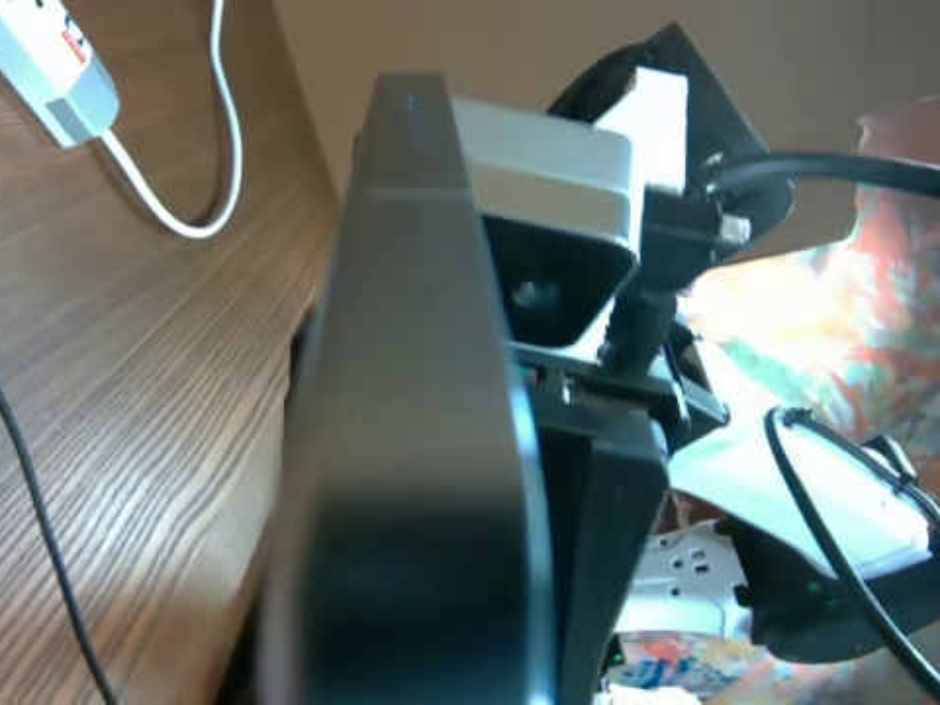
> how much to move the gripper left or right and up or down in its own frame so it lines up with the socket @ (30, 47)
0.207 m left / 0.072 m up
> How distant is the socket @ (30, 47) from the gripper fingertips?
0.379 m
